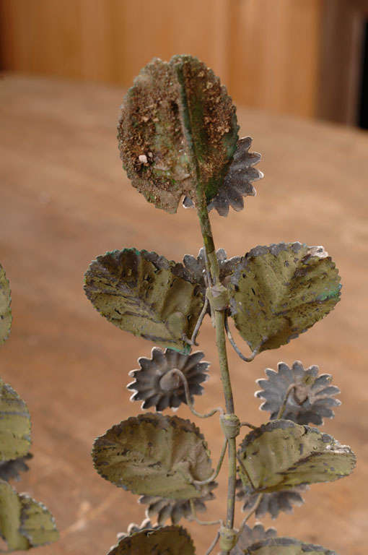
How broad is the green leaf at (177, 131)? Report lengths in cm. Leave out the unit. 5.0
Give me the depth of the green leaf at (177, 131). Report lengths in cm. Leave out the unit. 44.3
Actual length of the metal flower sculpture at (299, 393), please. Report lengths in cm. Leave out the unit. 4.5
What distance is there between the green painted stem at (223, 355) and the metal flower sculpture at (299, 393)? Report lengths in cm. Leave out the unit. 10.1
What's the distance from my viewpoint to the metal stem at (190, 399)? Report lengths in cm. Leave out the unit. 52.7
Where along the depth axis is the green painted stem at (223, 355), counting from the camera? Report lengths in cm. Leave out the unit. 47.0
